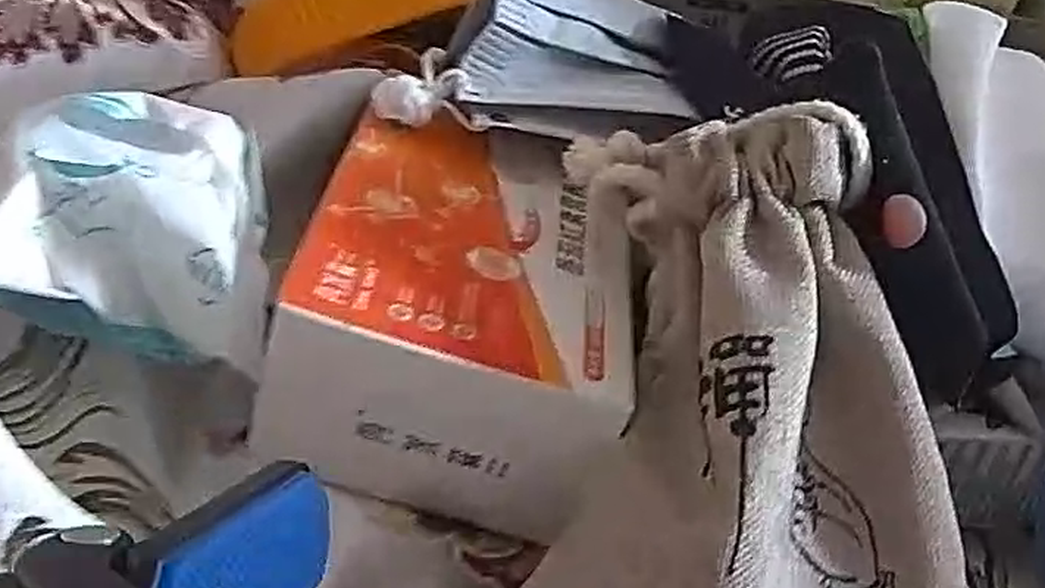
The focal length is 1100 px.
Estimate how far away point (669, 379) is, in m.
0.22
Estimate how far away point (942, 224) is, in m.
0.24
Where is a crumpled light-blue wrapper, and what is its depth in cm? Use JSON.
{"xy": [109, 222], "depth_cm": 20.9}
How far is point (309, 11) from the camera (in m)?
0.36
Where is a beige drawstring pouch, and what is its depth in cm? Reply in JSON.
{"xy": [757, 457], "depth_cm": 18.9}
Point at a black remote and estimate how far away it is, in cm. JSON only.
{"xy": [894, 160], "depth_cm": 24.7}
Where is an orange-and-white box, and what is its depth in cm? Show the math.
Location: (437, 312)
Opposite edges: (292, 260), (632, 388)
Apparent span = √((632 - 292)² + (388 - 260)²) = 363 px
Real span ≈ 7.6 cm
Depth = focal length × real span / apparent span = 1100 × 7.6 / 363 = 23.0 cm
